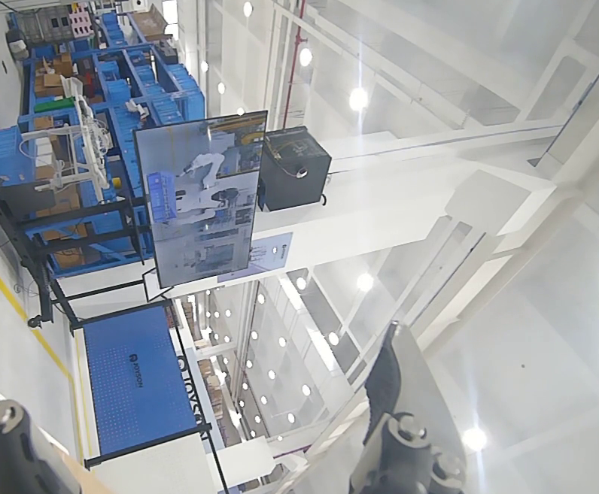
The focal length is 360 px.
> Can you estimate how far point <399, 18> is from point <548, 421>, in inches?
202.2
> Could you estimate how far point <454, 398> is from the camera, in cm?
554.1
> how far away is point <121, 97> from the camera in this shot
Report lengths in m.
3.803
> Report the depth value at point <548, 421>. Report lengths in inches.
180.6
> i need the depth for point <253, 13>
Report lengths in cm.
604.4
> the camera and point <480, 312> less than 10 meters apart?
yes
